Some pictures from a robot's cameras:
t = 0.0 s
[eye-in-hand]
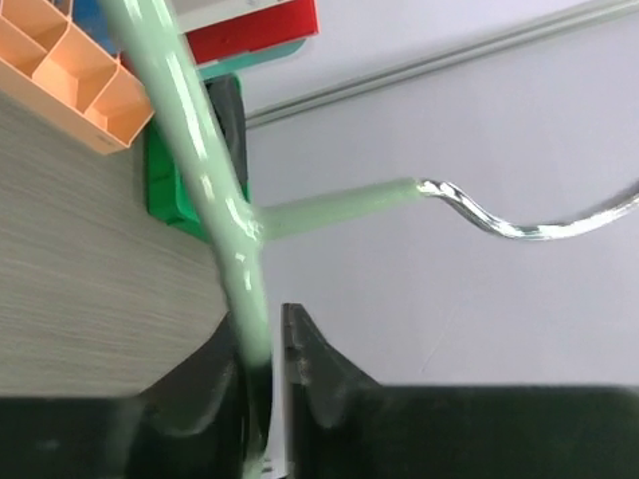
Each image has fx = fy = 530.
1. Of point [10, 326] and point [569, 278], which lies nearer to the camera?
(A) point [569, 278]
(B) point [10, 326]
B
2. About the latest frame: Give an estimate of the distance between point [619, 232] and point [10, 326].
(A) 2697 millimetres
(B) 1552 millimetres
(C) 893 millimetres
C
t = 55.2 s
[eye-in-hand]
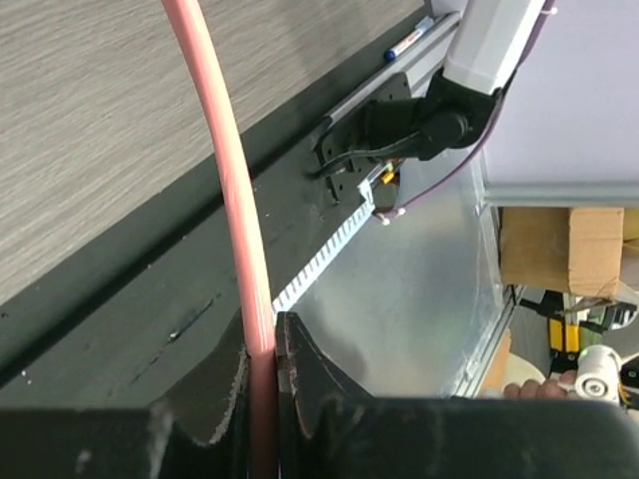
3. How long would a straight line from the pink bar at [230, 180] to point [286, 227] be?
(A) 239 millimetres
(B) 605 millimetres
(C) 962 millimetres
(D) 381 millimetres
D
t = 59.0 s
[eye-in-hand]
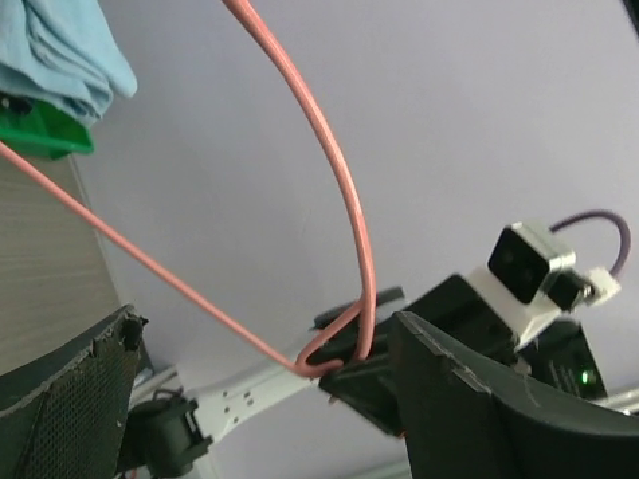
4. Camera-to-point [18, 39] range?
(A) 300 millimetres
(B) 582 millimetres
B
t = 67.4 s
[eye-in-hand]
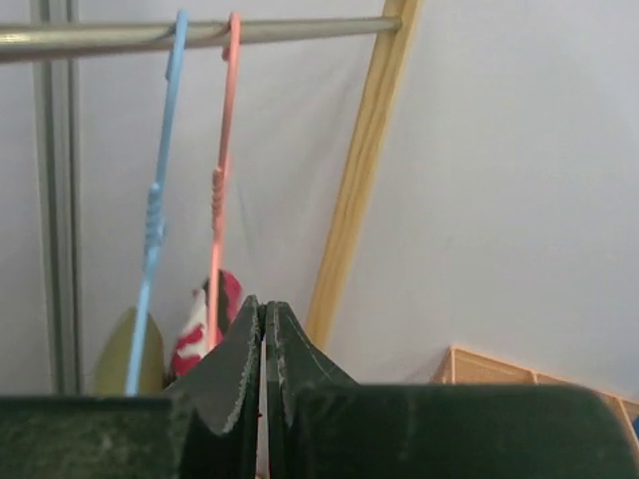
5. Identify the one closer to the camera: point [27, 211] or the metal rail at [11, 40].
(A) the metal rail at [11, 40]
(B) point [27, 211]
A
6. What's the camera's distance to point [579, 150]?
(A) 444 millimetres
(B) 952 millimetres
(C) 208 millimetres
A
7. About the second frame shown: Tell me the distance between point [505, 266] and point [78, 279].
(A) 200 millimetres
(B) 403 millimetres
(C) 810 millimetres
C
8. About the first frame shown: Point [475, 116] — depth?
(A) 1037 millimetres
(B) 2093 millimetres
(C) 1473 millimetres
A
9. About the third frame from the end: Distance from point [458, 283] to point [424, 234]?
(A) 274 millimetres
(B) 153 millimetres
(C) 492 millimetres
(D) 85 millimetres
B
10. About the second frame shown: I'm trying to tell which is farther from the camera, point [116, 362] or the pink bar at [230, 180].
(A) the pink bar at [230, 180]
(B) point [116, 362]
B
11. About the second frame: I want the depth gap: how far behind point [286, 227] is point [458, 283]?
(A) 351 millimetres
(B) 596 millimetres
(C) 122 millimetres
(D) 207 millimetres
A
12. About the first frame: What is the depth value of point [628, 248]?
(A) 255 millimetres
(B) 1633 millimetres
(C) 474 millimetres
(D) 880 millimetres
D
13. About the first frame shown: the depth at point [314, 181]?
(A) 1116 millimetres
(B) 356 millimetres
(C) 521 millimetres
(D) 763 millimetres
A
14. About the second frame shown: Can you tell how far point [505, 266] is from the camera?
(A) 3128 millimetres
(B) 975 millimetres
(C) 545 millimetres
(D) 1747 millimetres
B
